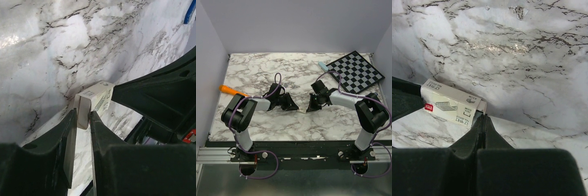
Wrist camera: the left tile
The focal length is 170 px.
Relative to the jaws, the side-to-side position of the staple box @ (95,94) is 0.4 in right.
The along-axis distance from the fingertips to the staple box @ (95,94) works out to 0.7 in.
